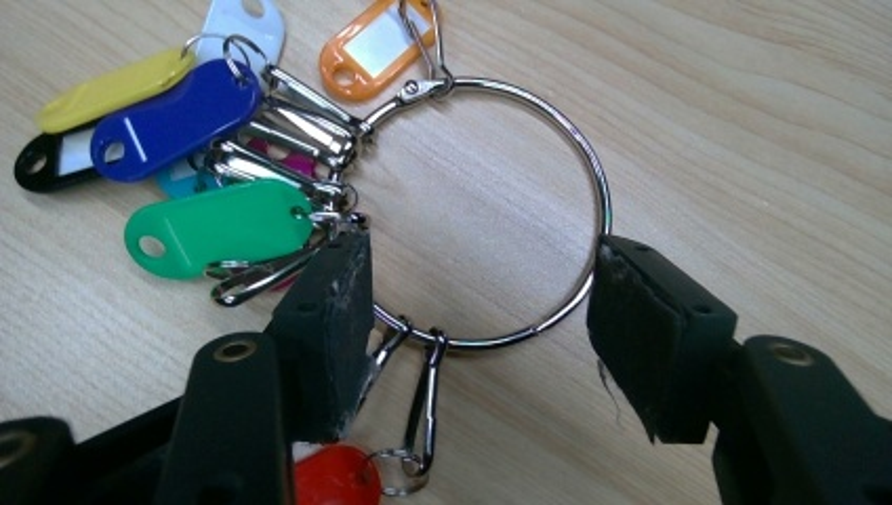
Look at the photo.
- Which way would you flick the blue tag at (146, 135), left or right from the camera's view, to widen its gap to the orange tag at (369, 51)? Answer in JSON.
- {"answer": "left"}
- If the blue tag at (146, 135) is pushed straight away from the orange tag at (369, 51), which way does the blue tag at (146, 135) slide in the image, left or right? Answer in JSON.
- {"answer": "left"}
